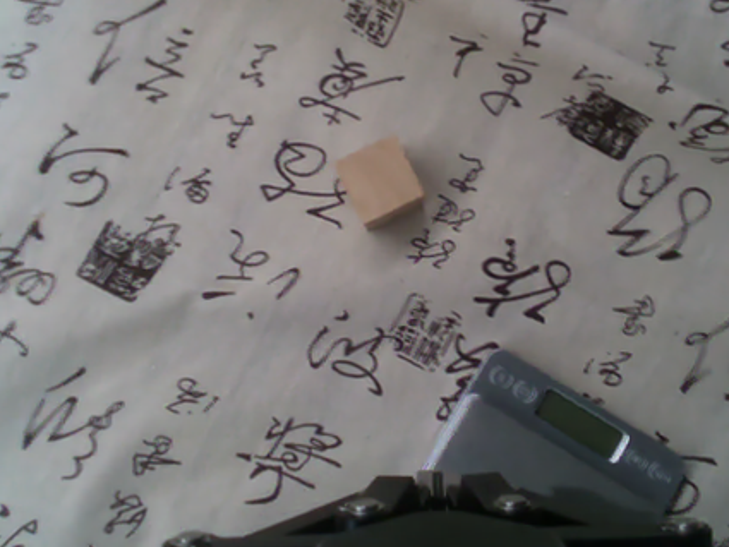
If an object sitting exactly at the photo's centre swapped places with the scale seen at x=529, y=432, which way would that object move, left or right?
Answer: right
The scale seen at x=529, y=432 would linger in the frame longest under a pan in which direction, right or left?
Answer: right
